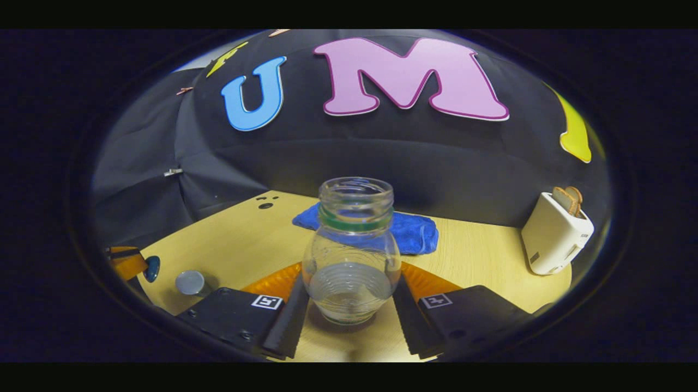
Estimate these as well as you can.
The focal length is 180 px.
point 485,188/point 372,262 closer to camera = point 372,262
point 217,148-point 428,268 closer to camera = point 428,268
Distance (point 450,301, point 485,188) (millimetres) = 384
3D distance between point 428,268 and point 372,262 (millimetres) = 216
